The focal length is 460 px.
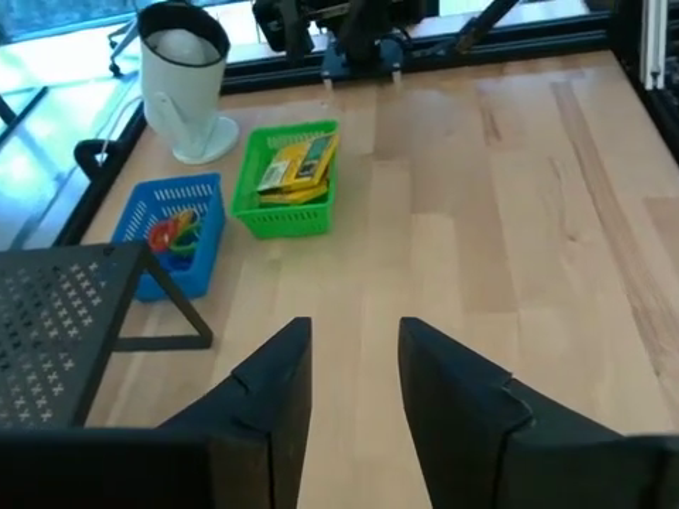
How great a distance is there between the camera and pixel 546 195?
0.513m

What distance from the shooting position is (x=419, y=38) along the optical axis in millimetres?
738

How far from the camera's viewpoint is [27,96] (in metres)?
2.847

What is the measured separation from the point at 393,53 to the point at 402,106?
11.0 cm

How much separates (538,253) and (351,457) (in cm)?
26.8

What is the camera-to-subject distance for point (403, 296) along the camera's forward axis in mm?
457

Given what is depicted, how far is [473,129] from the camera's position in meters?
0.609

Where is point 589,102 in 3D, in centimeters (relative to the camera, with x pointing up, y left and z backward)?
(19.6, -32.0, -60.8)

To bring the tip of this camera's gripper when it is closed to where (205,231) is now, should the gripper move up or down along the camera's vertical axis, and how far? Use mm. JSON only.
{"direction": "up", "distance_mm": 45}

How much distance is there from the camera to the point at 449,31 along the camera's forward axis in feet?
2.406

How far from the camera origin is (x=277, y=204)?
55.0cm

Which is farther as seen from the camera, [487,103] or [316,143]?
[487,103]

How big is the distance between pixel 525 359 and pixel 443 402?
0.354 metres

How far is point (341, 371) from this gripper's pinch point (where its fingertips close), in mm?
317

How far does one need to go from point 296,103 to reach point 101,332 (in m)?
0.524

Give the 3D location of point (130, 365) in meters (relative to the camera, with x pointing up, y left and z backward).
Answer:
(-0.113, 0.212, -0.450)

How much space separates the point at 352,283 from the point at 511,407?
41.1 centimetres

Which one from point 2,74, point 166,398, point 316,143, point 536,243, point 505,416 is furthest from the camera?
point 2,74

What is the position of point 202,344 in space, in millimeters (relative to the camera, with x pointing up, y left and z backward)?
(-90, 137, -450)

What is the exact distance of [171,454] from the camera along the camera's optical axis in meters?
0.034

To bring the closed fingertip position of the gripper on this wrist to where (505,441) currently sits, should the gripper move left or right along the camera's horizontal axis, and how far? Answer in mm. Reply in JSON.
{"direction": "right", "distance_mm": 18}

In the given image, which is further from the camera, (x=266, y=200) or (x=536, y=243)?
(x=266, y=200)

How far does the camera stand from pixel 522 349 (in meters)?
0.403

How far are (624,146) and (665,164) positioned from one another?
0.047 meters

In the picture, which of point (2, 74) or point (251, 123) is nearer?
point (251, 123)

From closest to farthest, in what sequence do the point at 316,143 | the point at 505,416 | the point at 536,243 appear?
the point at 505,416 < the point at 536,243 < the point at 316,143

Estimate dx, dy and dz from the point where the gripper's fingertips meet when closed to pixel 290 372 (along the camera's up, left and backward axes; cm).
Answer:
(0.1, 1.1, 3.5)
